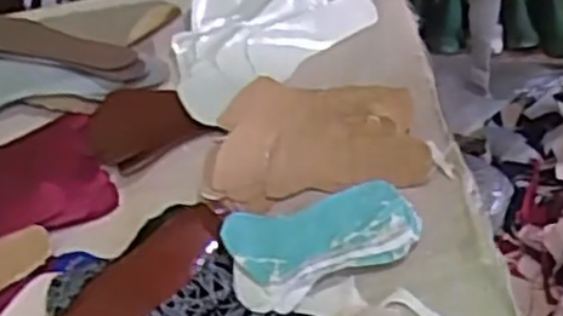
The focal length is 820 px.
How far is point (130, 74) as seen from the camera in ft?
3.108

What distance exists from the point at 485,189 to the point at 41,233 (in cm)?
93.5

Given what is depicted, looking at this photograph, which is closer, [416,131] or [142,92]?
[416,131]

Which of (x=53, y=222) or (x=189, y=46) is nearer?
(x=53, y=222)

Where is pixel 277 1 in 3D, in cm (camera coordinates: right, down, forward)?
(-0.3, -18.1, 96.8)

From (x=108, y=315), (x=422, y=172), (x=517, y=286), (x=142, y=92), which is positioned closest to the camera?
(x=108, y=315)

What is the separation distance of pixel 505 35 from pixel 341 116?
85.4cm

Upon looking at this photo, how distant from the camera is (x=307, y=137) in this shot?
852 millimetres

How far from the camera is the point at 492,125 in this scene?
70.64 inches

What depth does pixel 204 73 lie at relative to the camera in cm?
94.5

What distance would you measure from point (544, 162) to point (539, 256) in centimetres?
22.1

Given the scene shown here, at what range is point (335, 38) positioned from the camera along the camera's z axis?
953mm

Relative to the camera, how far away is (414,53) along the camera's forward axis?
3.094ft

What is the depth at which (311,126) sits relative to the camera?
33.58 inches

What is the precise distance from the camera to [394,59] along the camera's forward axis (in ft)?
3.084

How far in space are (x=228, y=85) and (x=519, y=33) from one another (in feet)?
2.796

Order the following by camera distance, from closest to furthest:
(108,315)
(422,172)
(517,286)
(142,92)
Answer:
(108,315) → (422,172) → (142,92) → (517,286)

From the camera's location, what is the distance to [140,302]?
75.7cm

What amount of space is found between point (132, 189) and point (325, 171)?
198 millimetres

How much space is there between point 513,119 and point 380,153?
1073mm

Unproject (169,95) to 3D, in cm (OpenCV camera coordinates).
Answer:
(-11.8, -6.8, 91.7)

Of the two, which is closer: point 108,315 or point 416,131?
point 108,315

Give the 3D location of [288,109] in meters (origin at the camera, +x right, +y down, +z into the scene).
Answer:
(0.008, -0.050, 0.860)
